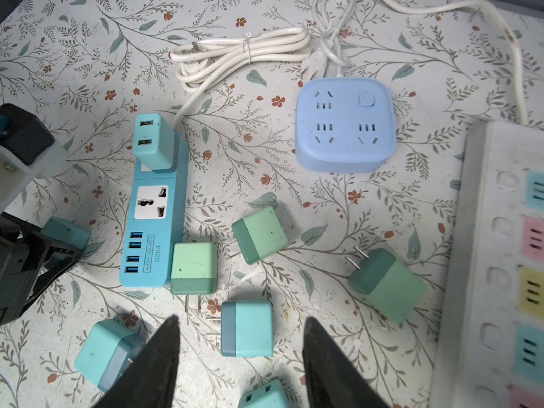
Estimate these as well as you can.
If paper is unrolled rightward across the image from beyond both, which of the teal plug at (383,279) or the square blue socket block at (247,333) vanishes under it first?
the square blue socket block
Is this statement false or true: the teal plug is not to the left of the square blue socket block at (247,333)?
true
